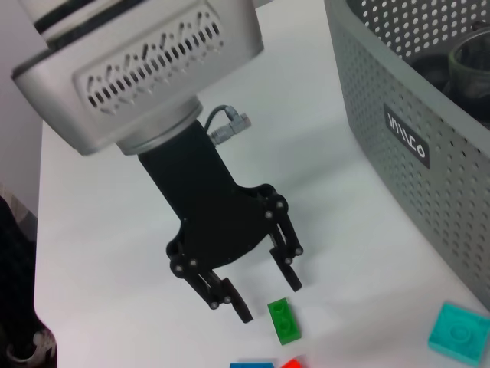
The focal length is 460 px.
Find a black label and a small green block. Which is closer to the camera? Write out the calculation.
Black label: at (416, 145), depth: about 29.7 cm
Small green block: at (288, 333), depth: about 34.0 cm
Depths: 29.7 < 34.0
Closer to the camera: black label
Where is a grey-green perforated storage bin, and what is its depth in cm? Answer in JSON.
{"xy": [432, 164], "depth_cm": 28.4}
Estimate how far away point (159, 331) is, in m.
0.383
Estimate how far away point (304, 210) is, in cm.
42.3
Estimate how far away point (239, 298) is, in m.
0.337
